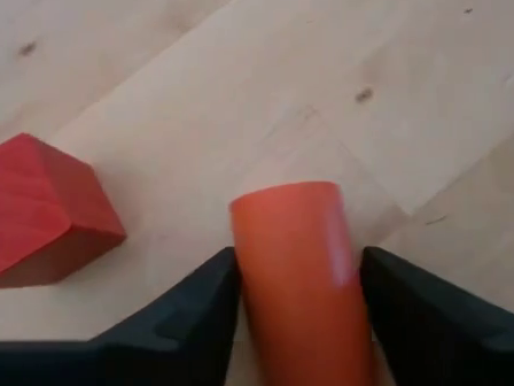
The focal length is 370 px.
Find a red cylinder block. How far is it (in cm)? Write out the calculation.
Location: (303, 296)
Edge pixels: (247, 311), (359, 289)
Apparent size = √((359 − 247)² + (311 − 289)²) = 114 px
Physical size ≈ 2.7 cm
Depth = focal length × physical size ÷ apparent size = 370 × 2.7 ÷ 114 = 8.8 cm
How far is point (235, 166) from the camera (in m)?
0.11
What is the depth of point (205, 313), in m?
0.07
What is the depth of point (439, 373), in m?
0.07
